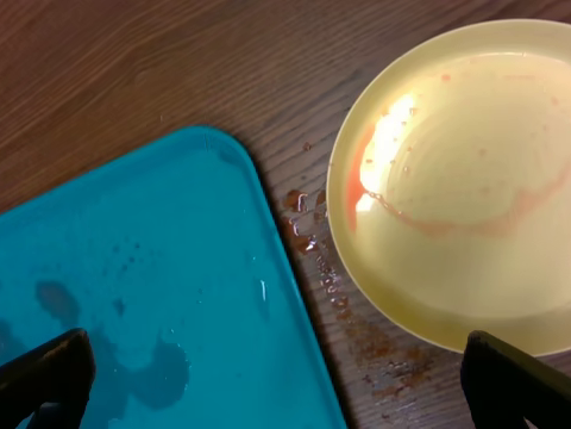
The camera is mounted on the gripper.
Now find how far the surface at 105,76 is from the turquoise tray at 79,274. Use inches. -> Roughly 6.6 inches.
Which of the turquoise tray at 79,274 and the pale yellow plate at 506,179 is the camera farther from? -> The turquoise tray.
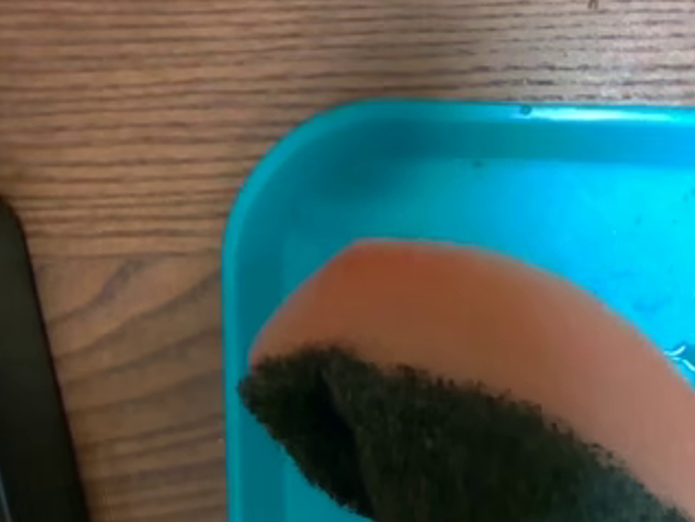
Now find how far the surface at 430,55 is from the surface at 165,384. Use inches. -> Roughly 5.2 inches.
